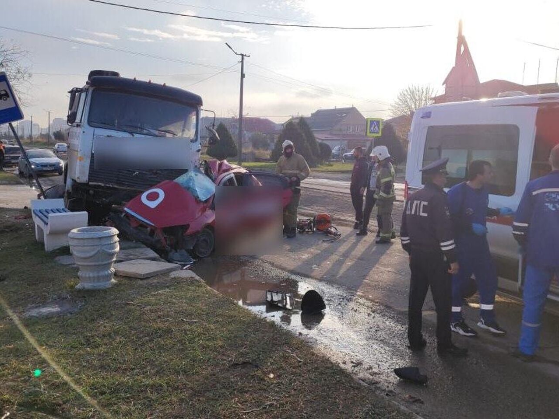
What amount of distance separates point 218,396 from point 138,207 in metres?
4.56

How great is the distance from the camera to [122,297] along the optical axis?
16.5 feet

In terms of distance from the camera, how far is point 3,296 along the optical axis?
5.22 m

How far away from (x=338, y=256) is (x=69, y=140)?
19.5 ft

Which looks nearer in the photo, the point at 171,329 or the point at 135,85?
the point at 171,329

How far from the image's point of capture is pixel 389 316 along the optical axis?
5.22 m

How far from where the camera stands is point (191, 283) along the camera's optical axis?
5.66m

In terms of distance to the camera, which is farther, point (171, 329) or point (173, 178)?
point (173, 178)

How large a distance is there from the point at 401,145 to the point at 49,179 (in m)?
27.3

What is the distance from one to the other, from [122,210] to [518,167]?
5.88m

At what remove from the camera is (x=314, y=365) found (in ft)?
11.9

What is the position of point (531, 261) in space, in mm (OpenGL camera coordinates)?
(2248, -462, -4099)

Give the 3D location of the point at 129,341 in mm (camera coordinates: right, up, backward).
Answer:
(-1273, -1126, -3908)

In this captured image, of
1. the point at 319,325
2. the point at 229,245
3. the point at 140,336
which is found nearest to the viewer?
the point at 140,336

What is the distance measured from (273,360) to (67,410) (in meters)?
1.52

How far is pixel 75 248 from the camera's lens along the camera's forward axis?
5140mm

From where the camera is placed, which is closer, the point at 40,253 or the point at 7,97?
the point at 40,253

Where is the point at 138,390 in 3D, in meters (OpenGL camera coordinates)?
(-0.96, -1.24, -3.14)

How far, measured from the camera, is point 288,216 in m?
9.45

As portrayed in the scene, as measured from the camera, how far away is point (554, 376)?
3.83 m

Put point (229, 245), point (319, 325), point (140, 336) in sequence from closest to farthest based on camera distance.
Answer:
point (140, 336)
point (319, 325)
point (229, 245)

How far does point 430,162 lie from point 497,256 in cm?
166

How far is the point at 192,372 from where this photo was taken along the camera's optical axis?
3.42 meters
